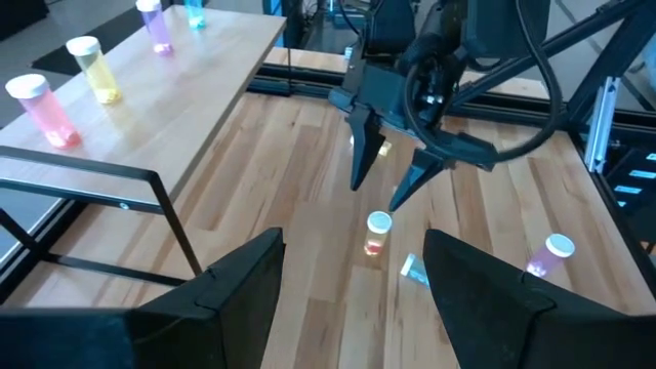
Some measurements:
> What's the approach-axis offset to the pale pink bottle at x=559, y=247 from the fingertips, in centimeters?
21.9 centimeters along the approach axis.
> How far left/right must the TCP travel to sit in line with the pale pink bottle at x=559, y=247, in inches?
Close to 9.4 inches to the right.
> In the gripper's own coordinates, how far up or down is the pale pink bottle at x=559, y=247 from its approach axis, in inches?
Go 5.1 inches down.
